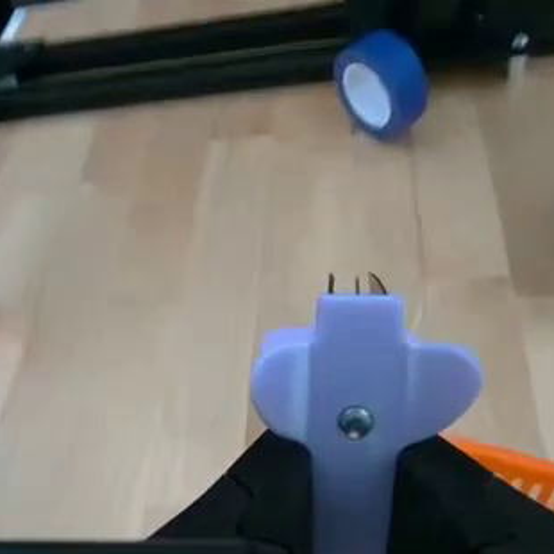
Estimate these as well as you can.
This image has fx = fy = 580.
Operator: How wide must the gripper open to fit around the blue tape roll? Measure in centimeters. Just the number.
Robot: 5.5
